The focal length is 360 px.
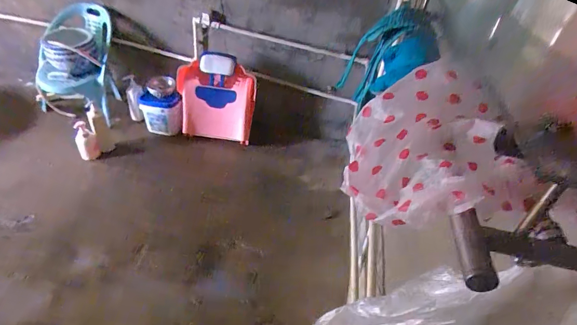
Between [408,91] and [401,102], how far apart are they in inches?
0.47

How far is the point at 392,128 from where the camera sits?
1.053ft

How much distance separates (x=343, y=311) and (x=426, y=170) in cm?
20.5

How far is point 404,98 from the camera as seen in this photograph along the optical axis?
326mm

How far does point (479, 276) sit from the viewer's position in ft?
0.72

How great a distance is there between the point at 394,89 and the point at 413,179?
0.296 feet

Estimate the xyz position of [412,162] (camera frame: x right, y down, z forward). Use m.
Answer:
(0.105, 0.000, 0.308)

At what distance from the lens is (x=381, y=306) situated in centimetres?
36.3

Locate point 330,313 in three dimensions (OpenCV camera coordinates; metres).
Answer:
(0.049, 0.177, 0.425)

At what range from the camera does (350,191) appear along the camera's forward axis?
0.31m

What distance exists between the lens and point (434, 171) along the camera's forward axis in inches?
11.19

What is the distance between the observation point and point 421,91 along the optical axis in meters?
0.32

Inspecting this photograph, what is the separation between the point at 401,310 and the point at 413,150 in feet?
0.51

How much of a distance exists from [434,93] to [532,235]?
13.7cm

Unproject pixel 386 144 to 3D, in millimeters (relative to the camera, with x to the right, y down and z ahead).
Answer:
(86, -16, 320)

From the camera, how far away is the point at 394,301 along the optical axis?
354 mm

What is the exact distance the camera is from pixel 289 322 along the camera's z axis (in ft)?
4.27
